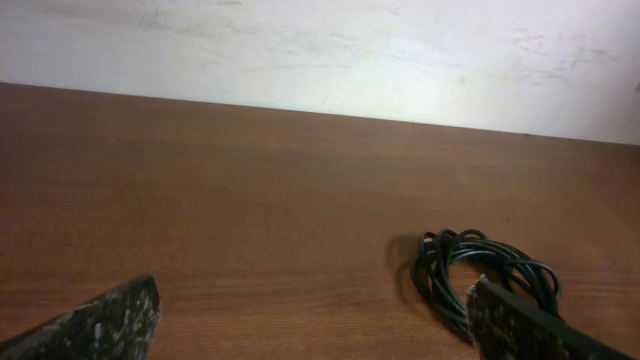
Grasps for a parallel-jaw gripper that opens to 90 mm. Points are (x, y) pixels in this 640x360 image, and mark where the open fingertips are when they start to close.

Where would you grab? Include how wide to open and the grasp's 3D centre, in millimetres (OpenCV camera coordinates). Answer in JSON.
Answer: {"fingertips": [[443, 227], [481, 275]], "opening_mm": 74, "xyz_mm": [161, 79, 372]}

